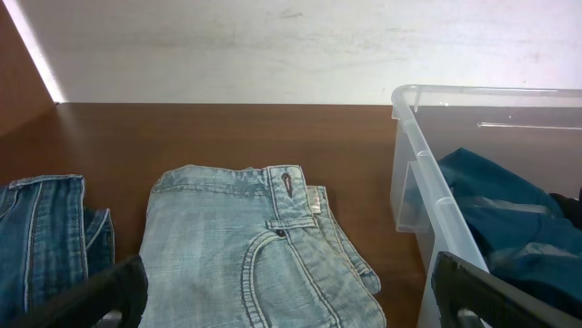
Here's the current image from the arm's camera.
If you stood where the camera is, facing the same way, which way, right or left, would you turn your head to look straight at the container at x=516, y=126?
right
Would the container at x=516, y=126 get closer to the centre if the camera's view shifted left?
no
